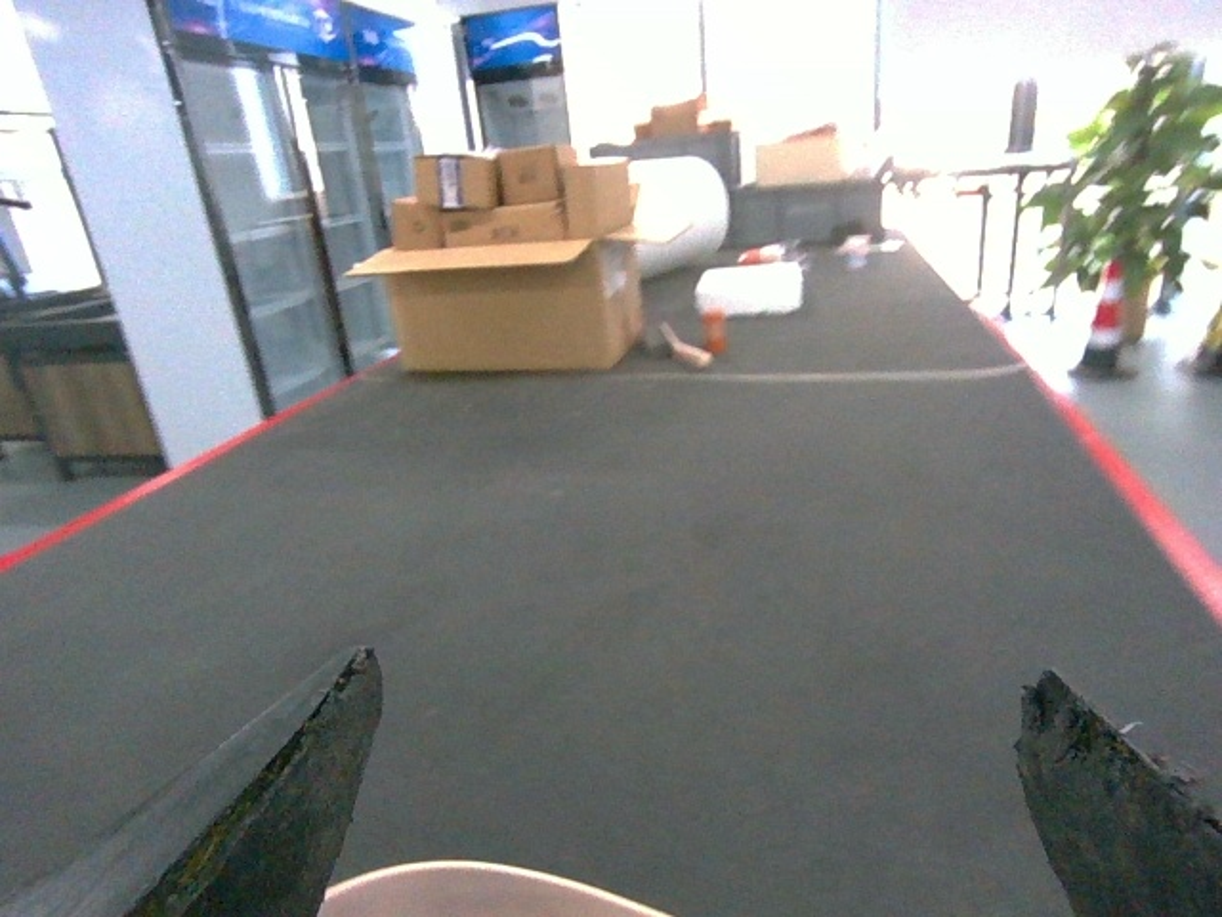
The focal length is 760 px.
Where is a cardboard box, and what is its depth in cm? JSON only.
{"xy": [451, 182], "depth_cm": 139.0}
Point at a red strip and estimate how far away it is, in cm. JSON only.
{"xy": [260, 428], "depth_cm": 130.8}
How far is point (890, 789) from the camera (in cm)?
48.7
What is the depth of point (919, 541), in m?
0.78
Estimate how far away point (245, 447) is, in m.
1.25
